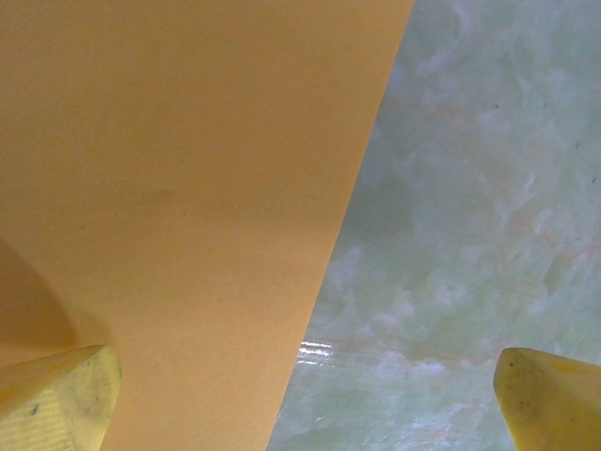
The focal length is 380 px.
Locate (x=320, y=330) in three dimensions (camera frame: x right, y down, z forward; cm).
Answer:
(0.7, 3.4, 12.2)

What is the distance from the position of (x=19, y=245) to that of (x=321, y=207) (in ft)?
0.243

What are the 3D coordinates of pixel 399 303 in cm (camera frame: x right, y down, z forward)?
(3.5, 2.7, 13.3)

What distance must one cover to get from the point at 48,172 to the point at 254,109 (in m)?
0.049

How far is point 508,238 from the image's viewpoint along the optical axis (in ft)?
0.485

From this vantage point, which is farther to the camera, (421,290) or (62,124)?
(421,290)

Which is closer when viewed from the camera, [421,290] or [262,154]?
[262,154]

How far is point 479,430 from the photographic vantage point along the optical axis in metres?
0.175

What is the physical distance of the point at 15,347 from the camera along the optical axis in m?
0.088

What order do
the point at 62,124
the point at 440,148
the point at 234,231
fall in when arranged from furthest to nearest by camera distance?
1. the point at 440,148
2. the point at 234,231
3. the point at 62,124

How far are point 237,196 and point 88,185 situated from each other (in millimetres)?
35

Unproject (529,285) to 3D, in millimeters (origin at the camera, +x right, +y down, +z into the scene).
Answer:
(99, 26, 161)

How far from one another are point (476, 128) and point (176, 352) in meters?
0.118

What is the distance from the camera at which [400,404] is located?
0.148 m

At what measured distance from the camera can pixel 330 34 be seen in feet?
0.322

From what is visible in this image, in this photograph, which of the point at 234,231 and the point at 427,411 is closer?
the point at 234,231

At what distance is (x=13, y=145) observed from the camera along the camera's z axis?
7.8 cm

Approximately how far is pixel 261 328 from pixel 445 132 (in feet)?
0.280

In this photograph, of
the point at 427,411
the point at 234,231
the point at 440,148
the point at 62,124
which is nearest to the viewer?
the point at 62,124

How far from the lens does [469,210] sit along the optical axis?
135 millimetres

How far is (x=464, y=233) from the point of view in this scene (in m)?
0.137

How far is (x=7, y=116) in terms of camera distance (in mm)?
76

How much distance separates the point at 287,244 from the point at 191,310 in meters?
0.032
